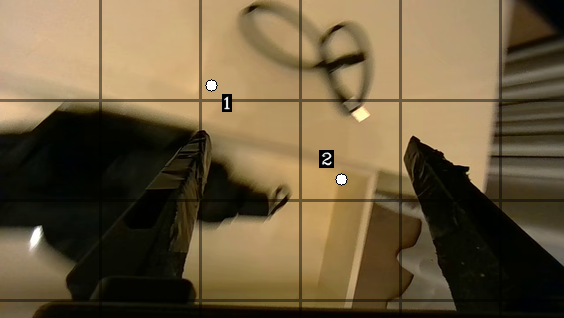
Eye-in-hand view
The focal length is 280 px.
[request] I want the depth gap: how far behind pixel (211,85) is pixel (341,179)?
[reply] 20.4 cm
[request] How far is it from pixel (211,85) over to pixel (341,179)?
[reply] 26.3 cm
